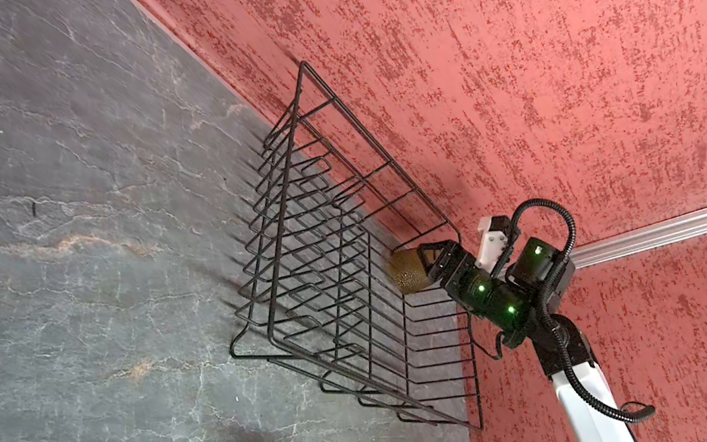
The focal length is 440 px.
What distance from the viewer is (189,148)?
509mm

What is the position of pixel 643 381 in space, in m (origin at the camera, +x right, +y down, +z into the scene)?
(0.548, 0.283, 0.811)

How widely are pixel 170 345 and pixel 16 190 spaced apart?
0.169 meters

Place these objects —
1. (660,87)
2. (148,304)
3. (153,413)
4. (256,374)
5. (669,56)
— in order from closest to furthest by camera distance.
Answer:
1. (153,413)
2. (148,304)
3. (256,374)
4. (669,56)
5. (660,87)

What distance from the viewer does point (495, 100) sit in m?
0.630

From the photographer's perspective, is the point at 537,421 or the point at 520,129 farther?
the point at 537,421

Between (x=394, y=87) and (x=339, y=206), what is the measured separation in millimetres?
196

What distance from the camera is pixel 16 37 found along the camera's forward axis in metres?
0.389

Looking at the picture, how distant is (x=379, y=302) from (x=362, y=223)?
0.432 feet

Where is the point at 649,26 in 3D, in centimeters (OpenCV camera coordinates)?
(36.4, -22.3, 52.8)

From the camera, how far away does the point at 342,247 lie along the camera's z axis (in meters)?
0.689

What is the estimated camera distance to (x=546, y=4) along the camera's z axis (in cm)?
51.1

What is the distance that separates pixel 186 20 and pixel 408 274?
0.477 metres

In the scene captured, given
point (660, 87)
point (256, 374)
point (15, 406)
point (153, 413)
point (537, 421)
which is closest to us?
point (15, 406)

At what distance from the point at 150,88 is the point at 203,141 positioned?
74mm

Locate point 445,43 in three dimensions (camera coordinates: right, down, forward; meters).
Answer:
(0.118, -0.210, 0.560)

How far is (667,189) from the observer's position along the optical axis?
794 mm

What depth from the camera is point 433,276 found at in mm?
679

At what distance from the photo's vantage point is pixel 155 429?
15.12 inches

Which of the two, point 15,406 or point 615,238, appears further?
point 615,238

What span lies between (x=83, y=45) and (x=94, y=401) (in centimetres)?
30.3

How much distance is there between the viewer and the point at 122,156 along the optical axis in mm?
438

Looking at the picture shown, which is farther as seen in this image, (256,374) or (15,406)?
(256,374)
